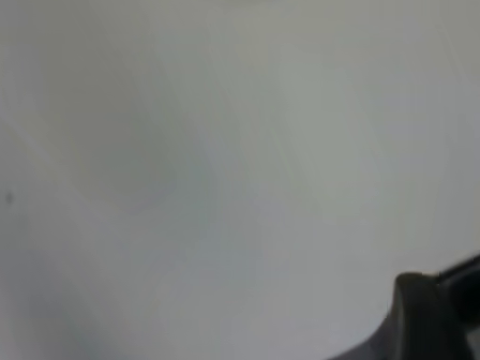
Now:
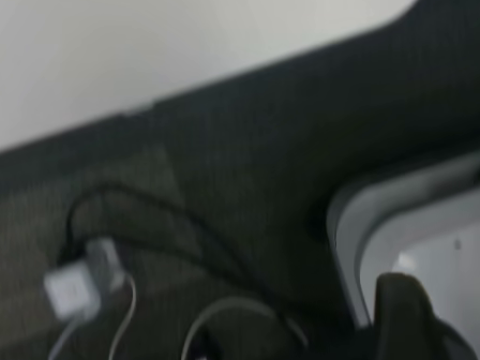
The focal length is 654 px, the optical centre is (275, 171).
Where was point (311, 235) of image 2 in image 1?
hidden
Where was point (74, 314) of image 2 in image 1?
out of view
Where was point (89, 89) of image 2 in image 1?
out of view
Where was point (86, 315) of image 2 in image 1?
out of view
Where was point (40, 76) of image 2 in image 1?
out of view
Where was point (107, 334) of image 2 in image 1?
out of view
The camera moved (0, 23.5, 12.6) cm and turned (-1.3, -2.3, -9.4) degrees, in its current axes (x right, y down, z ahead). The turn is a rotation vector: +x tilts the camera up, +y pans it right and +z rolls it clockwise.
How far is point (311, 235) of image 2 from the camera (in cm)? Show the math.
Same point in image 1: hidden, so can't triangulate
Estimated depth ≈ 137.7 cm
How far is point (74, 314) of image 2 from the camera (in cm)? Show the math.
Same point in image 1: out of view, so can't triangulate
Estimated depth ≈ 137.5 cm
